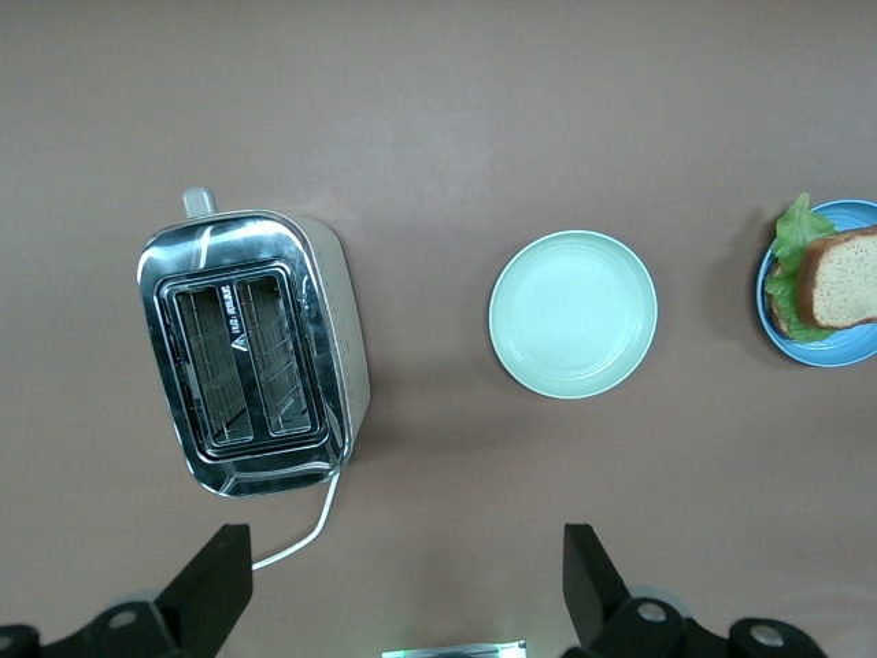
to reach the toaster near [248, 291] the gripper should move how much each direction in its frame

6.3 inches left, 2.9 inches up and 11.9 inches forward in the gripper frame.

